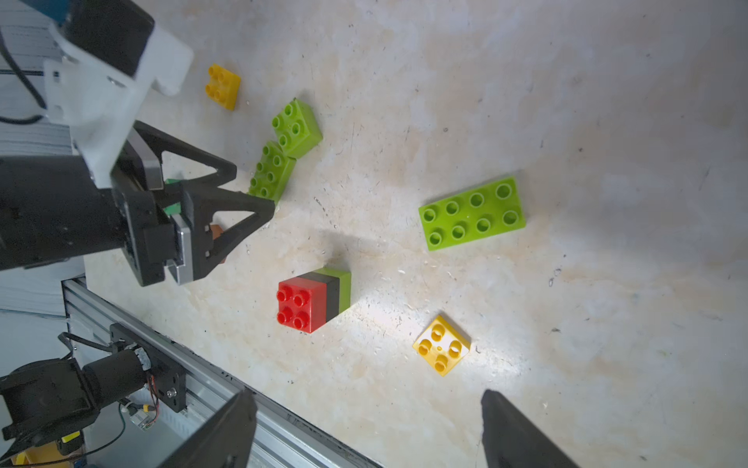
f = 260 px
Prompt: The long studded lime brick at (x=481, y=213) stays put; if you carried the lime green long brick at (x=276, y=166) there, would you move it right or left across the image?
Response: right

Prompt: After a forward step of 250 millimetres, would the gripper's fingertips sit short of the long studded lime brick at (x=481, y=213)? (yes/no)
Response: no

